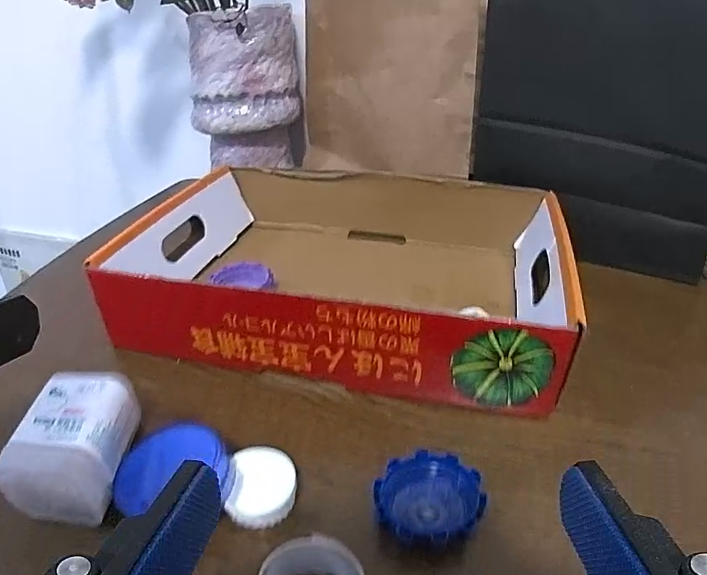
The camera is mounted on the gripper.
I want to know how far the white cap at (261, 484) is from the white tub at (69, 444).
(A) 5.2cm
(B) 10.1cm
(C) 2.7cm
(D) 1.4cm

B

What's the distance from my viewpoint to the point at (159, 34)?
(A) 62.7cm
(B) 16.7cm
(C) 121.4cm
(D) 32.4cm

A

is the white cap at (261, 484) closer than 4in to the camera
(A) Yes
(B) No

B

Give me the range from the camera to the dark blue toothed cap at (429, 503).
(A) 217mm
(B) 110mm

A

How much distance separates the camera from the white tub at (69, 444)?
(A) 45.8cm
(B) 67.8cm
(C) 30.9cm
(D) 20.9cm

D

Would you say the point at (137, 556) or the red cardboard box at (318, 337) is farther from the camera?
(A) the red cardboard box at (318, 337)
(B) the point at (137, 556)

A

